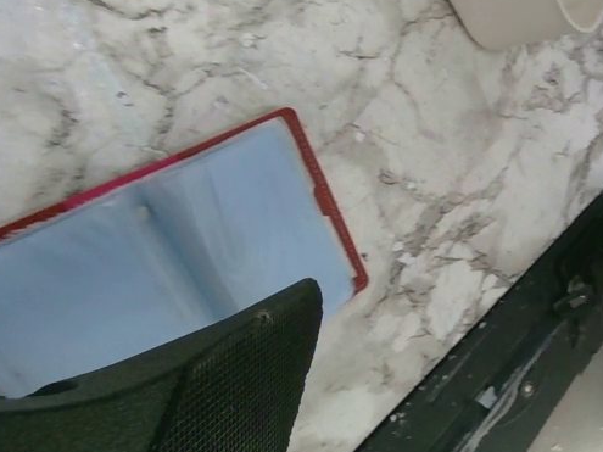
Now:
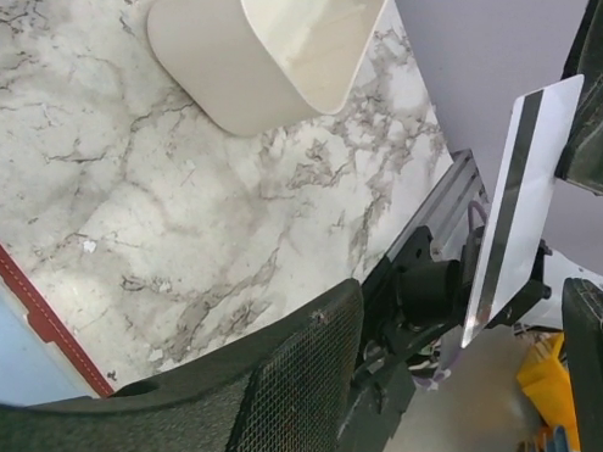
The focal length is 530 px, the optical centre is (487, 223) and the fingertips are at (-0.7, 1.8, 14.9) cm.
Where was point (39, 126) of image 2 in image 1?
[335, 21]
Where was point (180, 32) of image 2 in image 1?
out of view
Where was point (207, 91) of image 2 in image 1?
[468, 1]
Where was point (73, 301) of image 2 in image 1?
[344, 184]
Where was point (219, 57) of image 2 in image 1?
out of view
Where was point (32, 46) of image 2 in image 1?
out of view
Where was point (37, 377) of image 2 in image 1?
[316, 242]
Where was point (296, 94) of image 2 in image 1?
[557, 7]
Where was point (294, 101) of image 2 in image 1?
[553, 15]
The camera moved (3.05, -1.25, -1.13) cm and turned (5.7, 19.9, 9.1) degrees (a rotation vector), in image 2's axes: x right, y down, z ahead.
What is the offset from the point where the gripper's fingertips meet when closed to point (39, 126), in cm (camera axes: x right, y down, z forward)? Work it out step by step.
Match in image 1: (335, 21)
Lens distortion: too large to triangulate
Depth by eye ≈ 25.2 cm
Right of the camera ≈ -21.6 cm
Down from the camera ≈ -4.7 cm
From the fingertips = (right, down, depth) − fingertips = (-21.6, -4.7, 25.2) − (-0.7, 1.8, 14.9) = (-20.9, -6.5, 10.3) cm
If I closed now, would that point be between the fingertips? no
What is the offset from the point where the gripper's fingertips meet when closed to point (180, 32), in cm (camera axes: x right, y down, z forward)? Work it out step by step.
Match in image 1: out of view, so can't triangulate
Depth by eye ≈ 30.2 cm
Right of the camera ≈ -17.7 cm
Down from the camera ≈ -11.0 cm
From the fingertips = (right, down, depth) − fingertips = (-17.7, -11.0, 30.2) − (-0.7, 1.8, 14.9) = (-17.0, -12.8, 15.3) cm
If I closed now, would that point be between the fingertips? no
